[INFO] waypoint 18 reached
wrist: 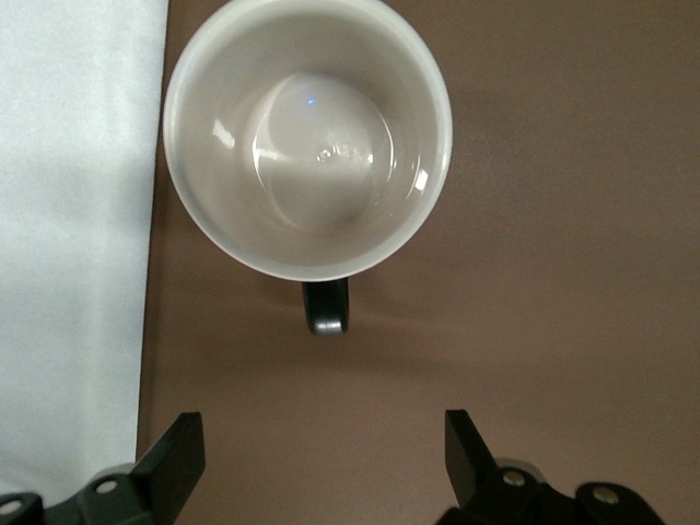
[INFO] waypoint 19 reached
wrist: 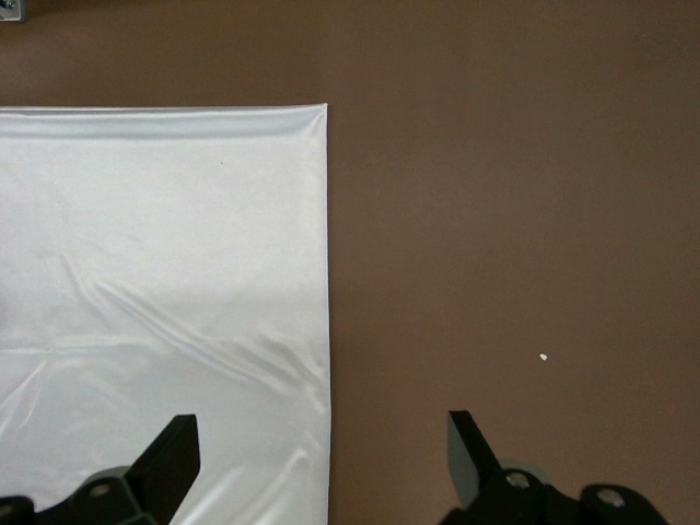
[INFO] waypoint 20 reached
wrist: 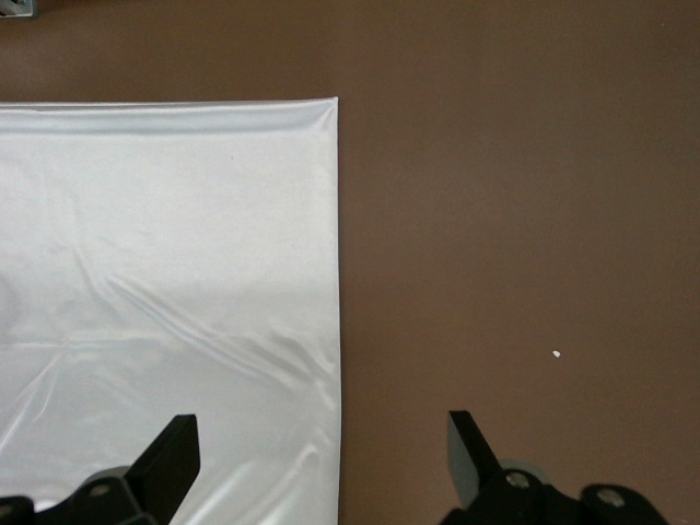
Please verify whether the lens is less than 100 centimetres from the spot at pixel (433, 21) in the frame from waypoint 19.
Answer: Yes
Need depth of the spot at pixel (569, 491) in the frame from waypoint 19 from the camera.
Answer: Estimated at 56.8 centimetres.
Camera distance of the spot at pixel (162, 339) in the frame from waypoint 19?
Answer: Approximately 56.8 centimetres.
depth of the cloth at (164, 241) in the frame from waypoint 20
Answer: The camera is 56.6 centimetres from the cloth at (164, 241) in the frame from waypoint 20.
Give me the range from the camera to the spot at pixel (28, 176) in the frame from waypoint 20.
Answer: Its depth is about 56.8 centimetres.
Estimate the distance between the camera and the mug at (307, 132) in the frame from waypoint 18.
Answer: About 18.4 centimetres from the camera.
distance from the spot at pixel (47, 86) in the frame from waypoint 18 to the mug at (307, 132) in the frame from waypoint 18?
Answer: It comes to 12.7 centimetres.
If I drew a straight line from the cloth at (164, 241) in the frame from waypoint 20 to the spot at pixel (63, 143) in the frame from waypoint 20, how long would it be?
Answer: Approximately 18.8 centimetres.
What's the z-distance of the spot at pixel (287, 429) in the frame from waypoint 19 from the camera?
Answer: 56.4 centimetres, roughly.
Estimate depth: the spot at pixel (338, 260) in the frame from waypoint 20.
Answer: Somewhere near 56.5 centimetres.
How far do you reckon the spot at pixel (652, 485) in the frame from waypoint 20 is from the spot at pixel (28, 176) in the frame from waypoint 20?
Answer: It comes to 93.5 centimetres.
